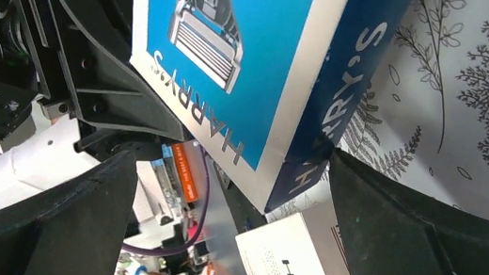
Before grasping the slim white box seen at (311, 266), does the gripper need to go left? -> Nope.
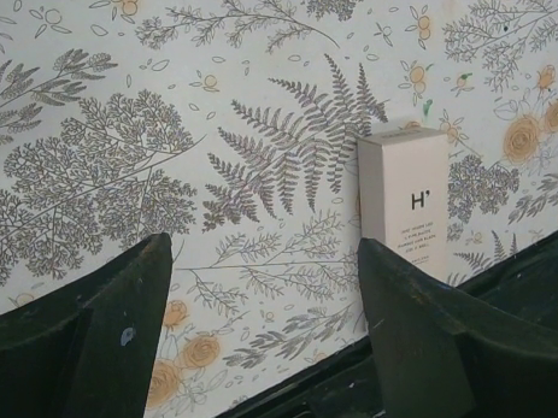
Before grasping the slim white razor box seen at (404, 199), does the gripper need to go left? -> Nope.
